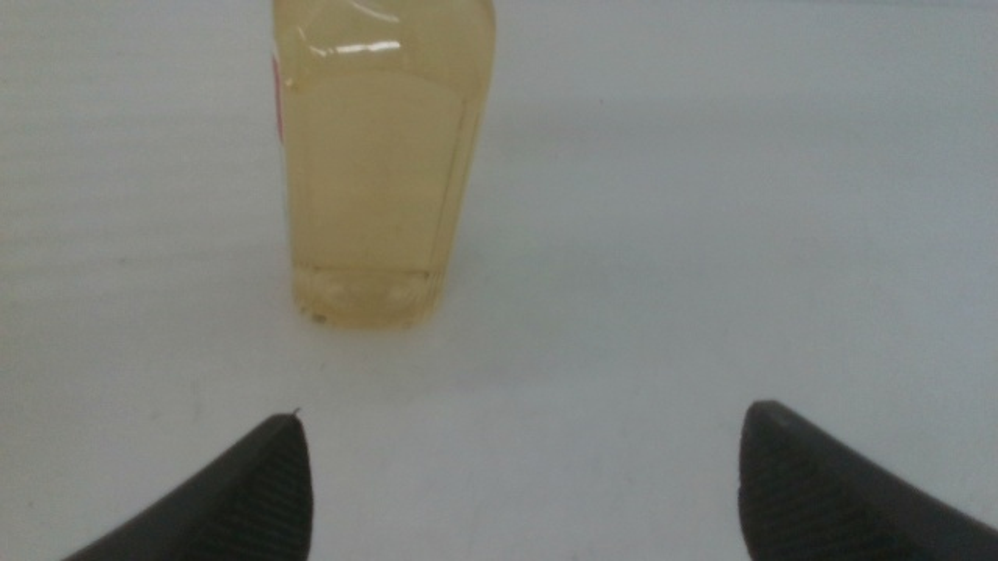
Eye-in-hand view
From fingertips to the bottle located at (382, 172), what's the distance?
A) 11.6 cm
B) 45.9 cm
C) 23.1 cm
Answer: A
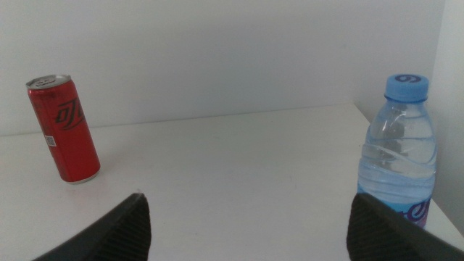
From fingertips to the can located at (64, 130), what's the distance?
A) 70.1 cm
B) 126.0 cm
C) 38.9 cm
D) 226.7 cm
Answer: C
